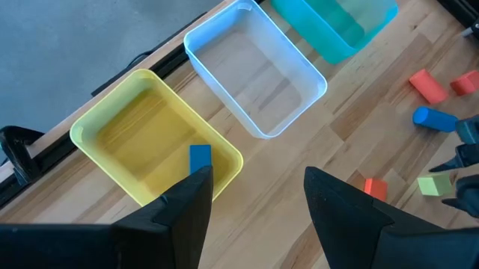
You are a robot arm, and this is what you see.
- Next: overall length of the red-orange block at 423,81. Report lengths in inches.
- 2.5 inches
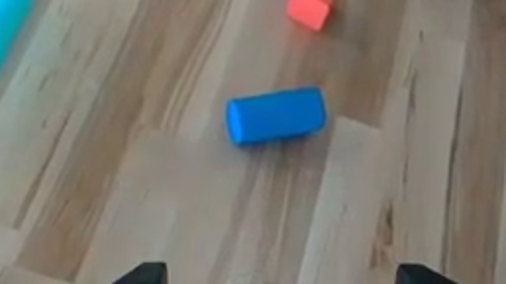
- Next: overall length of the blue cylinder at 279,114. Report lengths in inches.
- 2.7 inches
